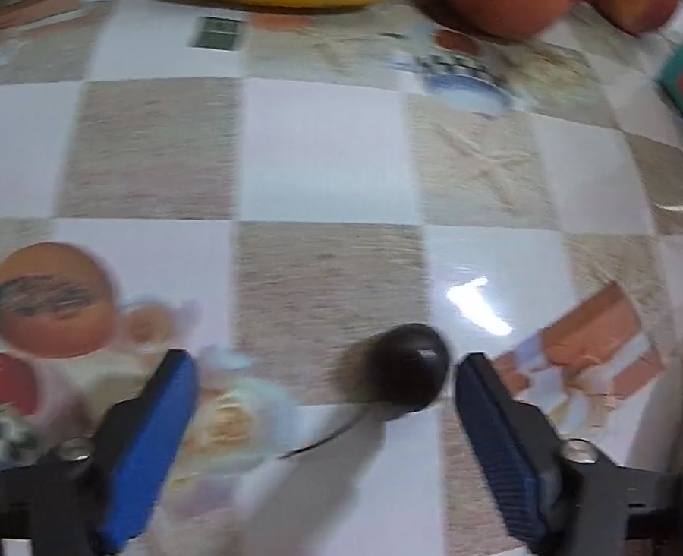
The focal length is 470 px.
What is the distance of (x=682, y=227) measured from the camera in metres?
0.206

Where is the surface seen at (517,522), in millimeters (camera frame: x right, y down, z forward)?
(34, 47, 76)

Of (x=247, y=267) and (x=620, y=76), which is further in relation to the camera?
(x=620, y=76)

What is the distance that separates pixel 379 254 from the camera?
0.534ft

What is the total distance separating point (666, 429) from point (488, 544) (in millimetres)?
103

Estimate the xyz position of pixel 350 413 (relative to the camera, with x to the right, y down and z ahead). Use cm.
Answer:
(0.3, 4.4, 14.6)

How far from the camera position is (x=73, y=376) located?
5.13 inches

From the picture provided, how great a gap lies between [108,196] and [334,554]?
0.469 ft

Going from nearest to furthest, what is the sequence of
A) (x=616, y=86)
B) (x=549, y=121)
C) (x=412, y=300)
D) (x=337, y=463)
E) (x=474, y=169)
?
1. (x=337, y=463)
2. (x=412, y=300)
3. (x=474, y=169)
4. (x=549, y=121)
5. (x=616, y=86)

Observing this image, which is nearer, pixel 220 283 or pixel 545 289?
pixel 220 283

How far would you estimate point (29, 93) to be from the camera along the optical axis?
15.2cm

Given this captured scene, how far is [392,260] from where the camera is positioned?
0.163 metres

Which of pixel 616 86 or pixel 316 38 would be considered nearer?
pixel 316 38

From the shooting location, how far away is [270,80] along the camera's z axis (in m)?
0.175

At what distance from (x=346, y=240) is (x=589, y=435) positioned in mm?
124

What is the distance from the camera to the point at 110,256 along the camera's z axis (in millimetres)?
143

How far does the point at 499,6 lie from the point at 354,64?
0.082 meters

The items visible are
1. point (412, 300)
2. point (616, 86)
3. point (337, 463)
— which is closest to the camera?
point (337, 463)

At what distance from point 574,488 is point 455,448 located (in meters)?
0.079

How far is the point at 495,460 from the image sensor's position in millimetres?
91

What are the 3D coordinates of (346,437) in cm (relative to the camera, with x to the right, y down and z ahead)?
(0.2, 5.1, 14.4)

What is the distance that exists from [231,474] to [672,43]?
42.9 cm

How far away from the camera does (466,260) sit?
0.170 metres
